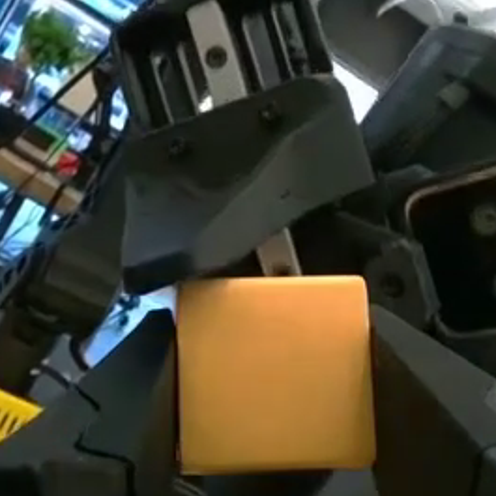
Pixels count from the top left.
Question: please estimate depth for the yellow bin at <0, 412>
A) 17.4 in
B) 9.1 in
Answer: A) 17.4 in

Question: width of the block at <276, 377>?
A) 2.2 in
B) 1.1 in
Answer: B) 1.1 in

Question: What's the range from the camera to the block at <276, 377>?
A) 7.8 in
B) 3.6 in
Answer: B) 3.6 in

